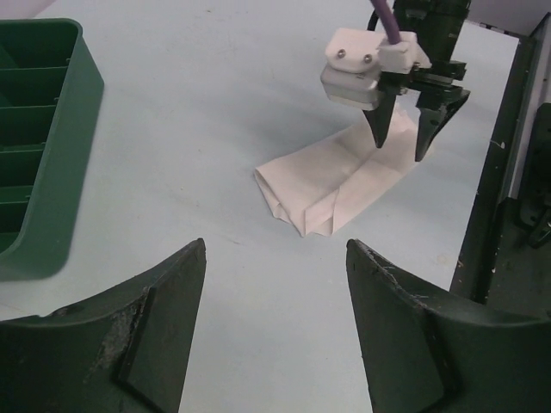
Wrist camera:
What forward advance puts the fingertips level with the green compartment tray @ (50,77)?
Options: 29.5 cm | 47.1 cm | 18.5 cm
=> 29.5 cm
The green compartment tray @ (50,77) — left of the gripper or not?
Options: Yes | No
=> Yes
